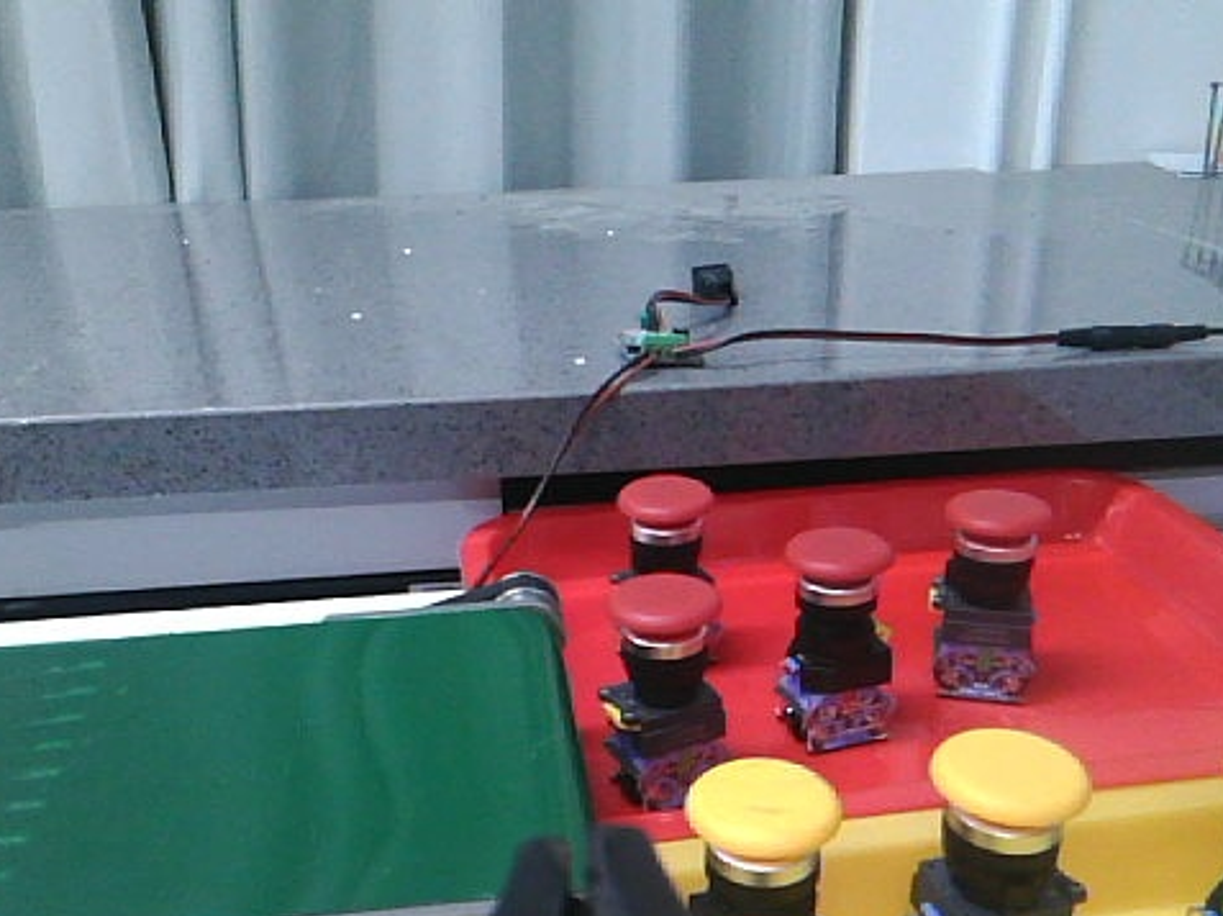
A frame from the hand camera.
### quick check: the red button at (x=839, y=558) or the yellow button at (x=765, y=809) closer to cam?
The yellow button

### Planning a pinch grasp on the yellow button at (x=765, y=809): how wide is it in m?
0.037 m

